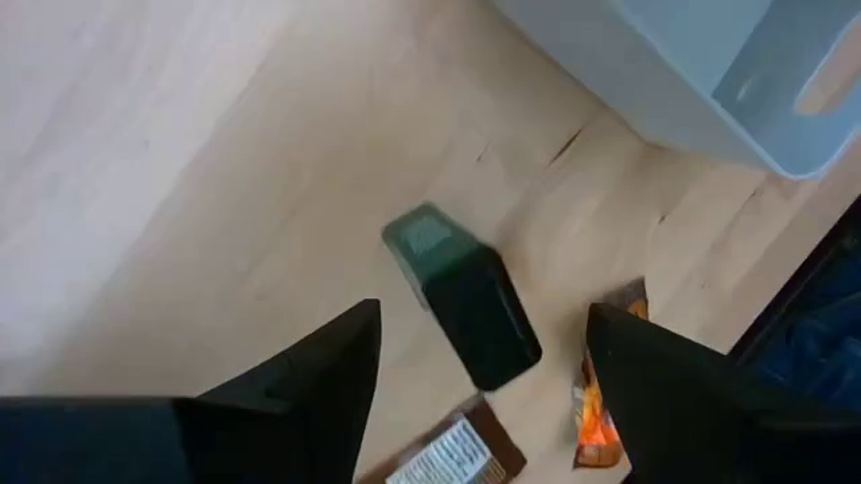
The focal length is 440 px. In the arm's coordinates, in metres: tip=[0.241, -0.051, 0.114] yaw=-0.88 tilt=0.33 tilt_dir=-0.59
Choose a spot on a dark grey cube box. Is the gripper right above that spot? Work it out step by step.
Dark grey cube box: at (464, 304)
Spot straight below the gripper: (416, 263)
Gap right in the picture ≈ 0.014 m
Gap up in the picture ≈ -0.013 m
Picture right, in the arm's axes = (cos(yaw), sin(yaw)) = (cos(-0.88), sin(-0.88)) = (0.637, -0.771)
Picture up, in the arm's axes = (-sin(yaw), cos(yaw)) = (0.771, 0.637)
Move = gap right · picture right + gap up · picture up = 0.014 · (0.637, -0.771) + (-0.013) · (0.771, 0.637) = (-0.001, -0.019) m
Target = tip + move = (0.241, -0.051) + (-0.001, -0.019) = (0.240, -0.070) m
Length of the move = √((-0.001)² + (-0.019)²) = 0.019 m
Lined up (within 0.02 m)? 0.019 < 0.02, so yes
